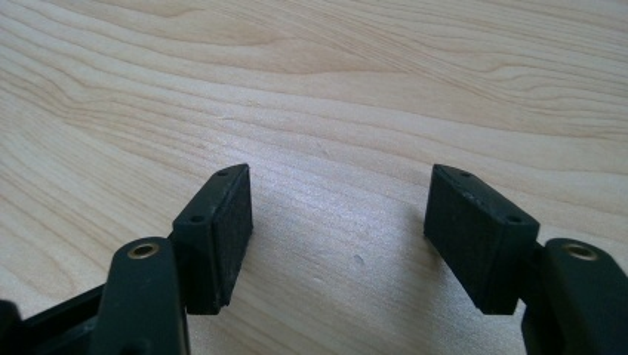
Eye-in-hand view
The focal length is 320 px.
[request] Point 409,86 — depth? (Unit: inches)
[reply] 5.5 inches
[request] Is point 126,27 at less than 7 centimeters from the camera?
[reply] No
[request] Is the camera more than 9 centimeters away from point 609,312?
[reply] No
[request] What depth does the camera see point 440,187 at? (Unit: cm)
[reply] 8.7 centimeters
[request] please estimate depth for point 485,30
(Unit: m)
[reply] 0.158 meters
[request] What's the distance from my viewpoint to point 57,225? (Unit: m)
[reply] 0.110 meters
